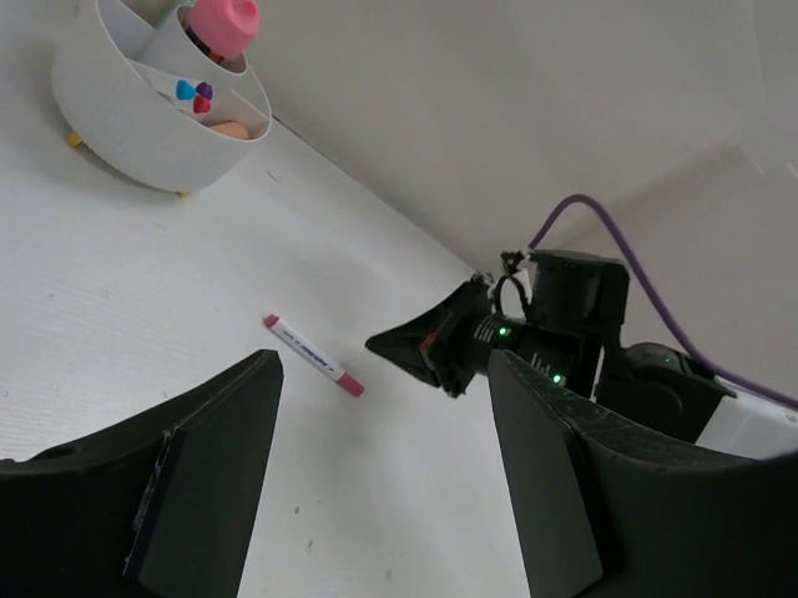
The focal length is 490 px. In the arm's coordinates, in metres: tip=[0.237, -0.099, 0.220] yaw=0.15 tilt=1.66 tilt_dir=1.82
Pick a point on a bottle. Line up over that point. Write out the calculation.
Bottle: pixel (225, 19)
Going straight down, the gripper lands at: (68, 541)
Gap right in the image ≈ -0.100 m (measured in the arm's xy plane; from this camera angle, the point appears right of the landing spot)
Gap up in the image ≈ 0.290 m
Image right, in the arm's axes = (cos(yaw), sin(yaw)) = (cos(0.15), sin(0.15)) = (0.989, 0.149)
Image up, in the arm's axes = (-sin(yaw), cos(yaw)) = (-0.149, 0.989)
Move = gap right × image right + gap up × image up = -0.100 × (0.989, 0.149) + 0.290 × (-0.149, 0.989) = (-0.142, 0.272) m
New position = tip + move = (0.237, -0.099) + (-0.142, 0.272) = (0.095, 0.173) m
Distance to move = √((-0.142)² + 0.272²) = 0.307 m
Lined up before the move (within 0.02 m)? 0.307 ≥ 0.02, so no
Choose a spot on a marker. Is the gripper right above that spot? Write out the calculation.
Marker: pixel (311, 355)
Going straight down, the gripper lands at: (68, 541)
Gap right in the image ≈ 0.126 m
Gap up in the image ≈ 0.207 m
Image right, in the arm's axes = (cos(yaw), sin(yaw)) = (cos(0.15), sin(0.15)) = (0.989, 0.149)
Image up, in the arm's axes = (-sin(yaw), cos(yaw)) = (-0.149, 0.989)
Move = gap right × image right + gap up × image up = 0.126 × (0.989, 0.149) + 0.207 × (-0.149, 0.989) = (0.094, 0.223) m
New position = tip + move = (0.237, -0.099) + (0.094, 0.223) = (0.331, 0.124) m
Distance to move = √(0.094² + 0.223²) = 0.242 m
Lined up (within 0.02 m)? 0.242 ≥ 0.02, so no
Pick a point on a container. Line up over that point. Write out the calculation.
Container: pixel (125, 125)
Going straight down, the gripper lands at: (68, 541)
Gap right in the image ≈ -0.105 m (measured in the arm's xy plane; from this camera angle, the point appears right of the landing spot)
Gap up in the image ≈ 0.247 m
Image right, in the arm's axes = (cos(yaw), sin(yaw)) = (cos(0.15), sin(0.15)) = (0.989, 0.149)
Image up, in the arm's axes = (-sin(yaw), cos(yaw)) = (-0.149, 0.989)
Move = gap right × image right + gap up × image up = -0.105 × (0.989, 0.149) + 0.247 × (-0.149, 0.989) = (-0.141, 0.229) m
New position = tip + move = (0.237, -0.099) + (-0.141, 0.229) = (0.096, 0.130) m
Distance to move = √((-0.141)² + 0.229²) = 0.269 m
Lined up before the move (within 0.02 m)? 0.269 ≥ 0.02, so no
